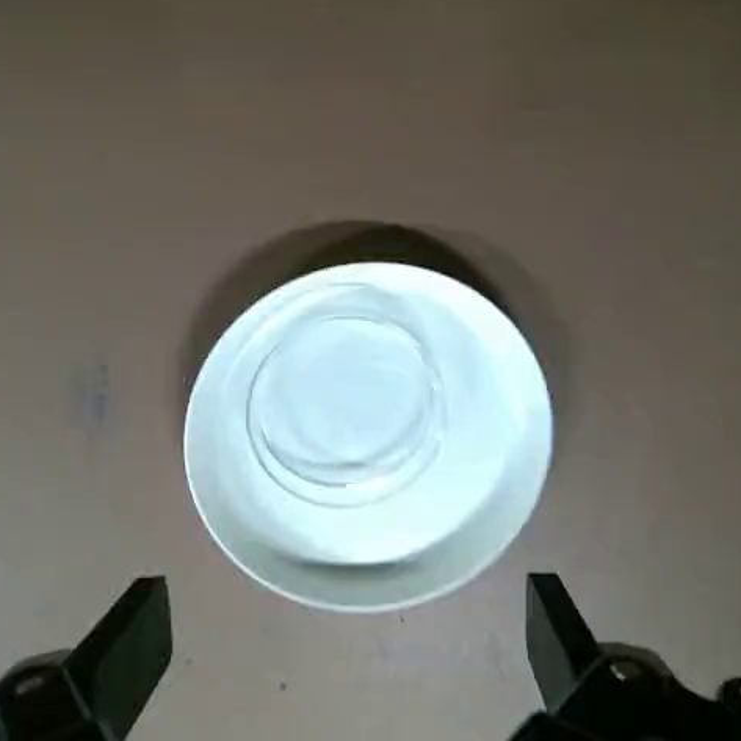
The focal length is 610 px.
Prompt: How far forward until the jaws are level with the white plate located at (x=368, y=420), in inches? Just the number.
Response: 6.4

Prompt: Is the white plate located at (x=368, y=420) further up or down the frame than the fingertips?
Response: up

